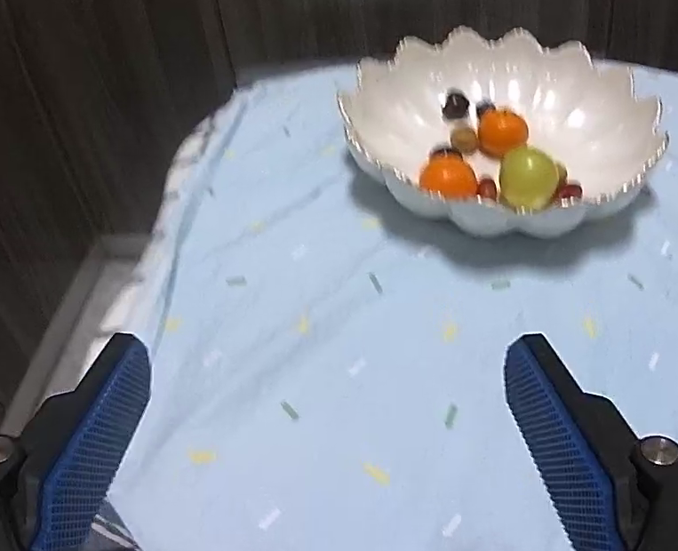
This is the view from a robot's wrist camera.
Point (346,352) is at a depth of 354 millimeters.
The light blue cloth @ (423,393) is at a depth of 326 millimeters.
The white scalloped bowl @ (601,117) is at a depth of 467 millimeters.
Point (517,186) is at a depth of 400 millimeters.
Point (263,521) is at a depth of 276 millimeters.
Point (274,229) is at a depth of 443 millimeters.
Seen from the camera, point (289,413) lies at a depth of 325 millimeters.
